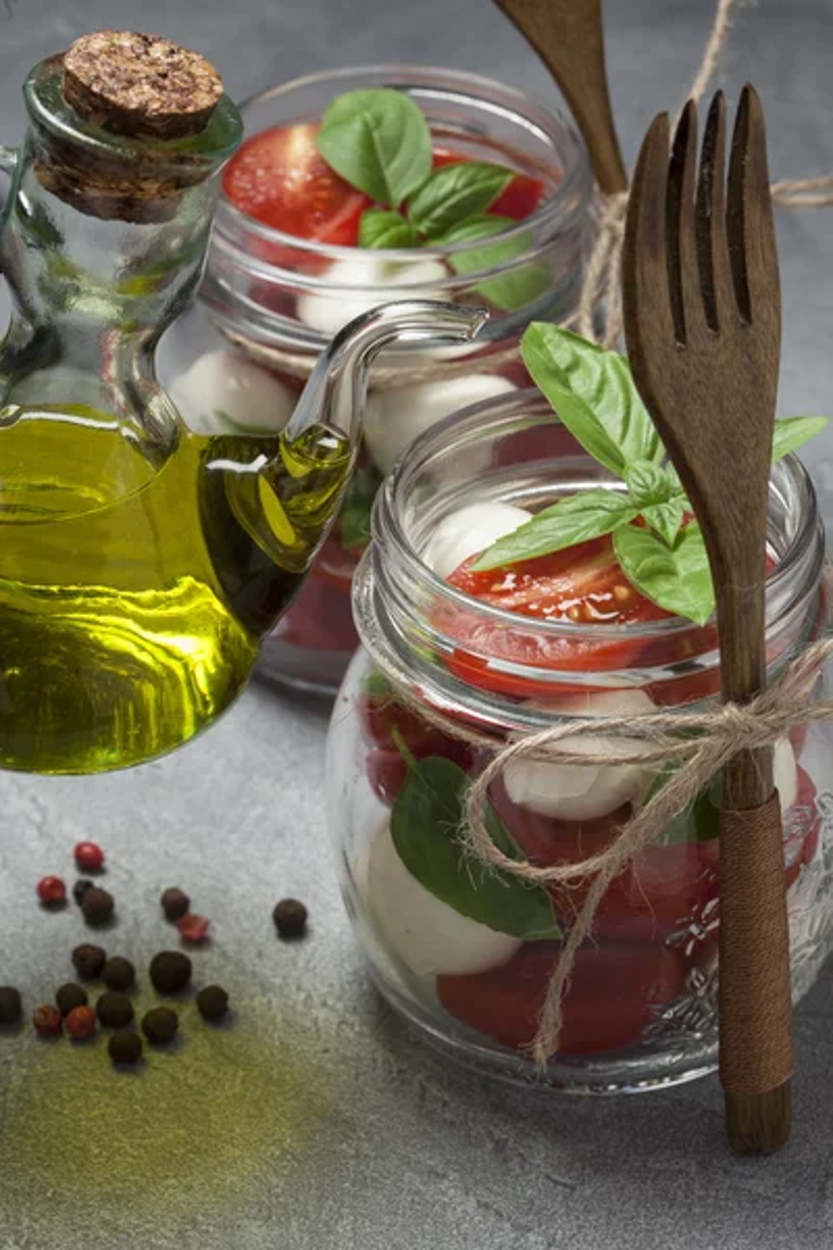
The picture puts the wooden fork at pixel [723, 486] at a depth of 52.3 centimeters.
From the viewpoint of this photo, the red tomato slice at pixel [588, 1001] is 57.4 centimeters away.
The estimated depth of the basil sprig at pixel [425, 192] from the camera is 67.0 centimeters.
